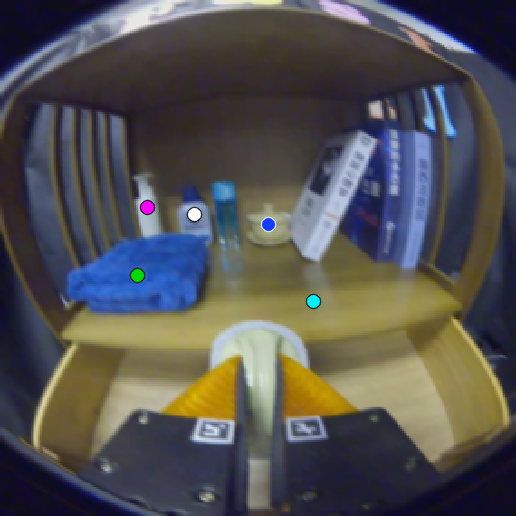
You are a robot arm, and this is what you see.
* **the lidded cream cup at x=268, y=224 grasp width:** 7.0 centimetres
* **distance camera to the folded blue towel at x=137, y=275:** 24.0 centimetres
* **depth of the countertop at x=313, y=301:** 27.8 centimetres
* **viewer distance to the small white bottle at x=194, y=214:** 42.1 centimetres
